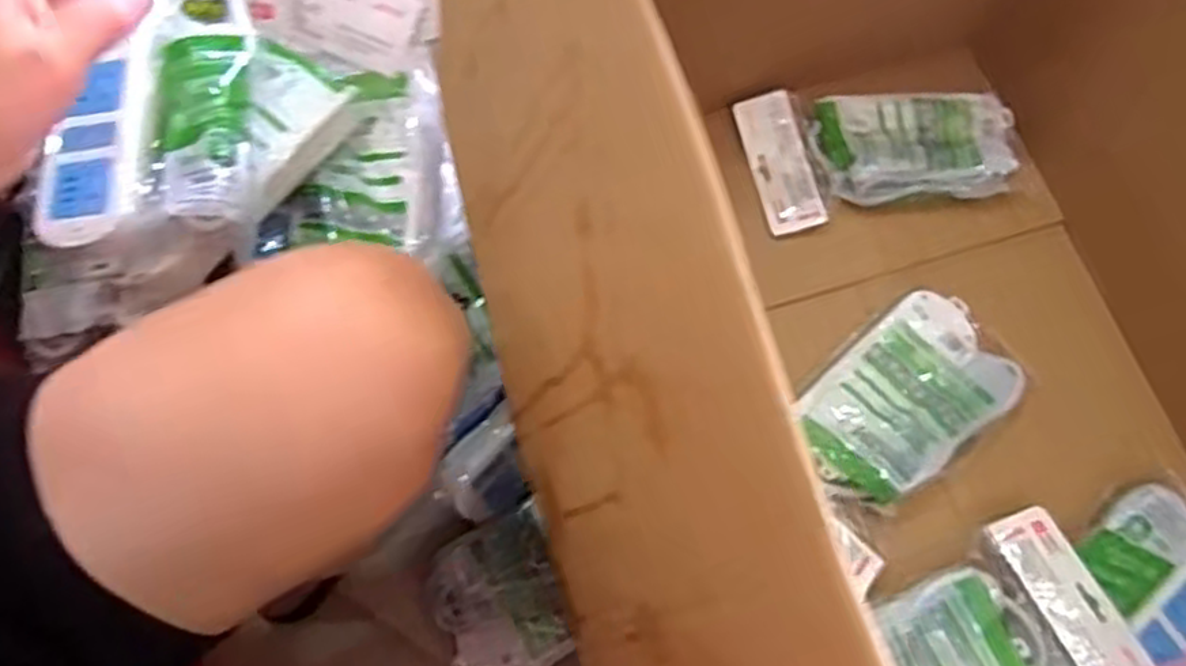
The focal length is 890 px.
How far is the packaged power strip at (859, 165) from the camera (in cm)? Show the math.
Endpoints: (748, 167), (1013, 117)
Real size ≈ 26.7 cm
Size in the image = √((1013 − 748)² + (167 − 117)²) = 270 px
Distance = focal length × real size / size in the image = 890 × 26.7 / 270 = 88.0 cm
